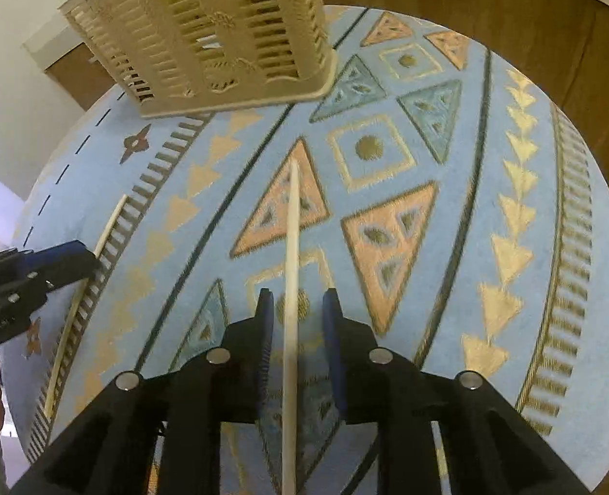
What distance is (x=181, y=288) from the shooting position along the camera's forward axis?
16.2 centimetres

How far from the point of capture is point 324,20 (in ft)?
0.546

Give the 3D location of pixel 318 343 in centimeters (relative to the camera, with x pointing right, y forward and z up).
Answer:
(0.7, 13.6, -4.6)

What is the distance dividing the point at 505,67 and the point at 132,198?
329mm

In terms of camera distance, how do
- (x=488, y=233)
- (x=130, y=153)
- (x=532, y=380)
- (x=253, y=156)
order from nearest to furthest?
(x=532, y=380) < (x=488, y=233) < (x=253, y=156) < (x=130, y=153)

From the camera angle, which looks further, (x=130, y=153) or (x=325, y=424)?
(x=130, y=153)

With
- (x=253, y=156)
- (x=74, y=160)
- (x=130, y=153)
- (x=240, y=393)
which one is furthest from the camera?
(x=74, y=160)

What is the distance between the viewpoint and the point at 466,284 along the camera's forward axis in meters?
0.131

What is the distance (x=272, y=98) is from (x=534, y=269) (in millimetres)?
205

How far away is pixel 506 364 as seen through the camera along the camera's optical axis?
111 mm

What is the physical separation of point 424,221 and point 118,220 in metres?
0.210

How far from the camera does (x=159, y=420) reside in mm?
63

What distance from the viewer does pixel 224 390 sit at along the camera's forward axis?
0.069 m

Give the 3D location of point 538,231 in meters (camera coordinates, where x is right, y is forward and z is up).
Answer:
(0.132, 0.129, 0.006)

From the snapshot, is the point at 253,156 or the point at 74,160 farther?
the point at 74,160

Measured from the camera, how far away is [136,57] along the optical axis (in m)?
0.165

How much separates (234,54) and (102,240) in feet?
0.543

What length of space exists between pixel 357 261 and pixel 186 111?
0.188m

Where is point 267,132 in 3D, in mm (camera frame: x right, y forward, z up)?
(-25, 193, 79)

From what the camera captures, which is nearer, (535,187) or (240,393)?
(240,393)

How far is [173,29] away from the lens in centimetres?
14.1

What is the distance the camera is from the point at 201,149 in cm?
20.1

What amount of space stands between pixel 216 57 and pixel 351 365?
198 mm
